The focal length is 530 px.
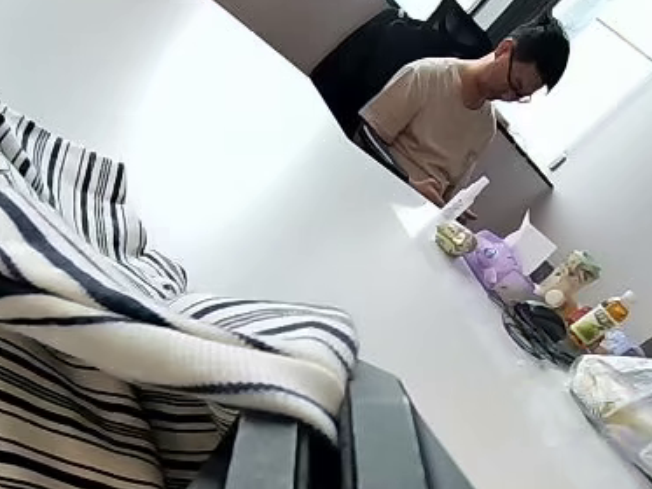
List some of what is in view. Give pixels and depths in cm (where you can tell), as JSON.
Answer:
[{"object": "crumpled clear plastic bag", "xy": [651, 406]}, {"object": "purple tissue pack", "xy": [493, 264], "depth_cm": 96.3}]

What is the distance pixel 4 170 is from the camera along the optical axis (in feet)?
0.77

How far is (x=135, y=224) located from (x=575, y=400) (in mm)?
799

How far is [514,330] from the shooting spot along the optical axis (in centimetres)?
88.4

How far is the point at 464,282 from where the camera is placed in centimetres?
87.1

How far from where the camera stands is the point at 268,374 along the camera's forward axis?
73mm

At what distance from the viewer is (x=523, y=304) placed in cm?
98.6

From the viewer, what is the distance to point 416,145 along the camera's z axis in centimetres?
178.5

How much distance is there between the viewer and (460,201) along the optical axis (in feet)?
3.57

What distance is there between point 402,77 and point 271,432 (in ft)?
5.73

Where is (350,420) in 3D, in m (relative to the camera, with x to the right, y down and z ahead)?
(0.003, 0.024, 0.069)

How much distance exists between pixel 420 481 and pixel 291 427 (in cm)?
1.8

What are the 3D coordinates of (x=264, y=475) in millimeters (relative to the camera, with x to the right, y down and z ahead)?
(-8, 28, 62)

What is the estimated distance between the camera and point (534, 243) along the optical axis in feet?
3.19
